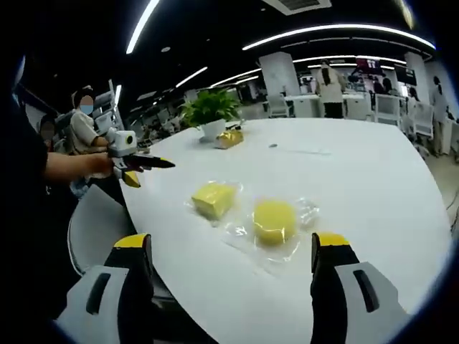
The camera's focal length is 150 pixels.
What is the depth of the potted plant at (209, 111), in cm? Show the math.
Actual span ≈ 29.6 cm
Edge pixels: (193, 126), (229, 94)
Span in pixels = sqrt((229 - 193)^2 + (126 - 94)^2) = 48 px
Distance from the camera = focal length * actual span / span in pixels = 150 * 29.6 / 48 = 92.5 cm
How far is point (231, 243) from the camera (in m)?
0.26
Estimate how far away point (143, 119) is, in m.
4.56
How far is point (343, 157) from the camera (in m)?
0.40
